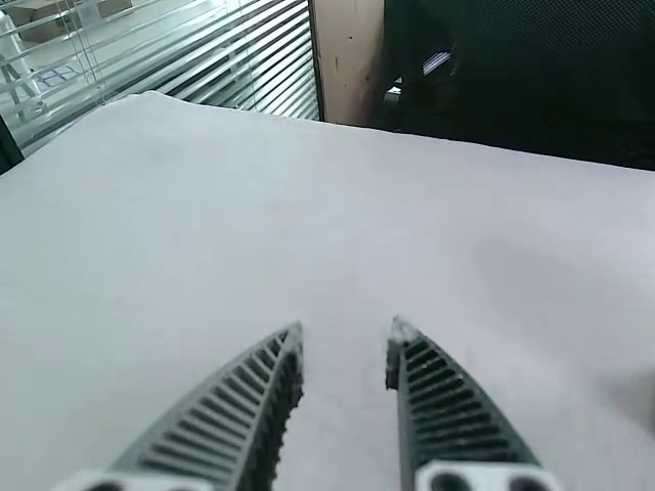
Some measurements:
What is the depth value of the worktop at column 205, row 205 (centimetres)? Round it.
36 centimeters
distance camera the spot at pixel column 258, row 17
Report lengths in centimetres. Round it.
67 centimeters
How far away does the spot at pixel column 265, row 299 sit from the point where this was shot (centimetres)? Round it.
30 centimeters
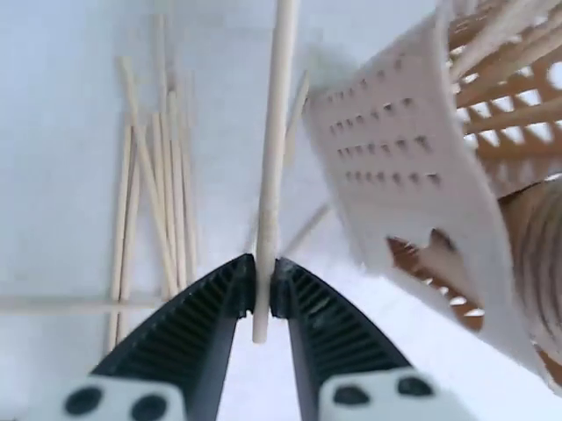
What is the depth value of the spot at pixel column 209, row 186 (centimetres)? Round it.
26 centimeters
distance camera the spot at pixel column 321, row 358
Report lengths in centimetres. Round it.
9 centimeters
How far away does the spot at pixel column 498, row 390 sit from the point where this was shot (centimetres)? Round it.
33 centimeters
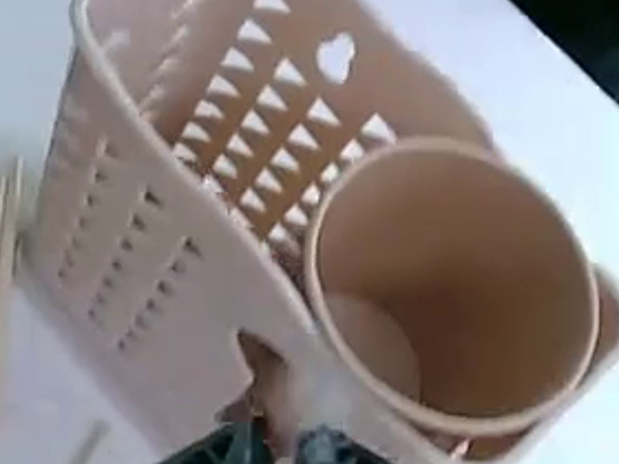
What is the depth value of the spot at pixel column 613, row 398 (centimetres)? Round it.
43 centimeters
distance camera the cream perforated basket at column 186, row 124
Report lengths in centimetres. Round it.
36 centimeters
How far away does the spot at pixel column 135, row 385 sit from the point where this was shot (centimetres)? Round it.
35 centimeters
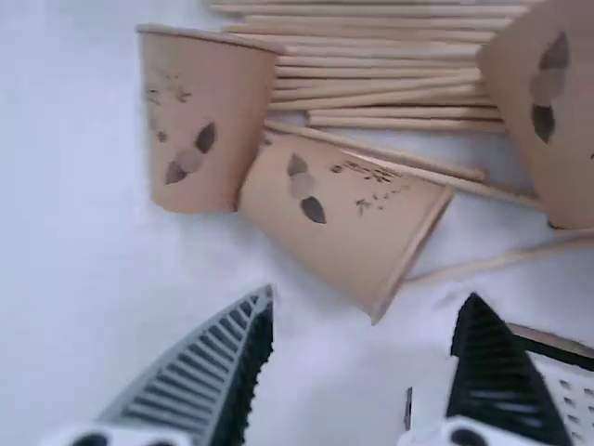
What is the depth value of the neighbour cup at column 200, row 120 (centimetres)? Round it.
18 centimeters
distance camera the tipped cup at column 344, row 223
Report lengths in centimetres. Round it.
17 centimeters
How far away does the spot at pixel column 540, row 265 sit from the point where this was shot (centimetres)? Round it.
21 centimeters
